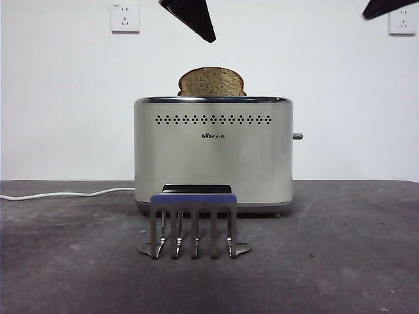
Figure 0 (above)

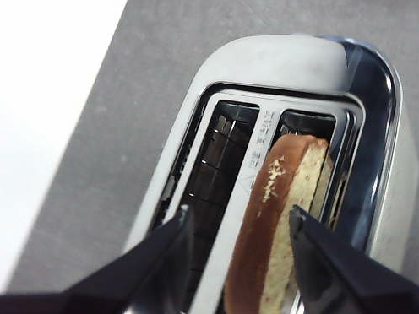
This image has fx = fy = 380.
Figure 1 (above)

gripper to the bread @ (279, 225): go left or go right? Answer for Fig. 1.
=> right
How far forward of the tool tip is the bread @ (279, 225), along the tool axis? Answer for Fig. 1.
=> 3.8 cm
